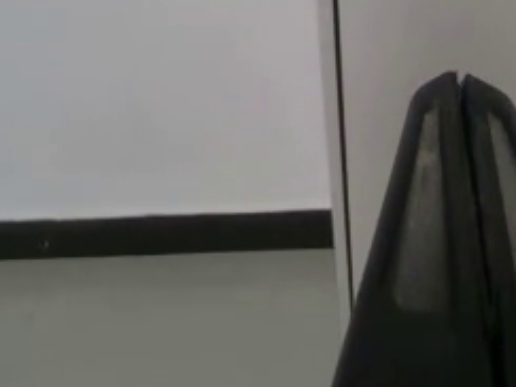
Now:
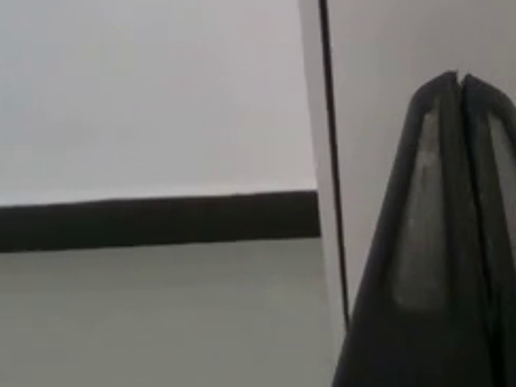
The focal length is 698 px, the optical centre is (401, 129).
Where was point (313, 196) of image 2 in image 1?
[327, 213]
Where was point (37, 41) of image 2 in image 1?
[105, 89]
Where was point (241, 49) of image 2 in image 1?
[270, 97]
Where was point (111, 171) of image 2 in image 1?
[157, 192]
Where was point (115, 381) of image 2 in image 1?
[161, 366]
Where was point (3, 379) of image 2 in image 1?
[68, 363]
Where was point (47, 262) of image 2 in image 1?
[100, 266]
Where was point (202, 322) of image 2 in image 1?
[232, 318]
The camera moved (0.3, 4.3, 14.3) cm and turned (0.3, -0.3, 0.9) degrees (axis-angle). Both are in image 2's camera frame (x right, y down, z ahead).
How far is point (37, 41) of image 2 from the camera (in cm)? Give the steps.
In image 1: (105, 89)
Lens distortion: small
Without the rotation = (105, 89) rotated by (-0.3, 0.3, -0.9) degrees = (109, 97)
Disparity in x = 109 − 37 = 72 px
Pixels from centre = 109 − 401 = -292 px
Depth = (focal length × move right − pixels from centre × move ahead) ÷ disparity = (698 × 0.3 − (-292) × 14.3) ÷ 72 = (209.4 − (-4175.6)) ÷ 72 = 4385 ÷ 72 = 60.9 cm
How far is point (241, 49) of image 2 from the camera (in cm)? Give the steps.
In image 1: (270, 97)
Lens distortion: small
Without the rotation = (270, 97) rotated by (-0.3, 0.3, -0.9) degrees = (273, 103)
Disparity in y = 103 − 49 = 54 px
Pixels from centre = 103 − 129 = -26 px
Depth = (focal length × move down − pixels from centre × move ahead) ÷ disparity = (698 × 4.3 − (-26) × 14.3) ÷ 54 = (3001.4 − (-371.8)) ÷ 54 = 3373.2 ÷ 54 = 62.5 cm
